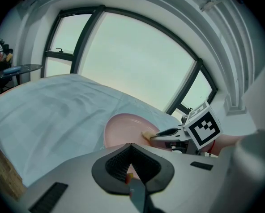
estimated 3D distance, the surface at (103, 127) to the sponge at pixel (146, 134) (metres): 0.150
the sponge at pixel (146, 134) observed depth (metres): 0.220
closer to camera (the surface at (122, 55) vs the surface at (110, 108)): surface at (110, 108)
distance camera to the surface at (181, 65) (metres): 0.838
